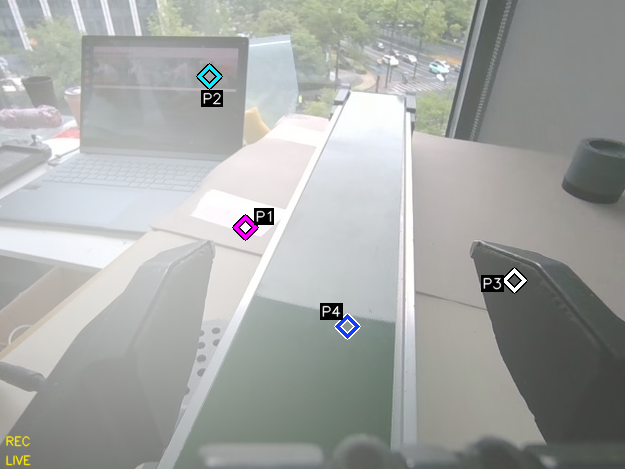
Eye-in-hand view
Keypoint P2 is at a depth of 0.649 m.
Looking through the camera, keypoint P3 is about 0.085 m away.
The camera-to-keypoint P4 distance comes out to 0.161 m.
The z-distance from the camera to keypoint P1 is 0.364 m.
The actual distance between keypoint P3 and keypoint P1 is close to 0.299 m.
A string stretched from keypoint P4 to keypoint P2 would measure 0.606 m.
